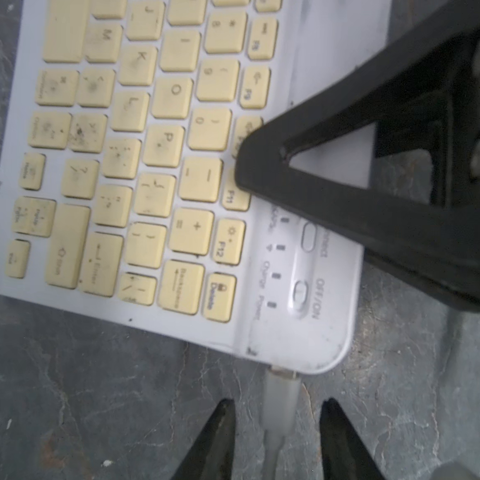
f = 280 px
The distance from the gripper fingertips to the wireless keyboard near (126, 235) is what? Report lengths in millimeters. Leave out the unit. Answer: 76
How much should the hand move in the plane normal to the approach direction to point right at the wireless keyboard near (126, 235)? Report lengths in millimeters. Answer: left 52 / up 50
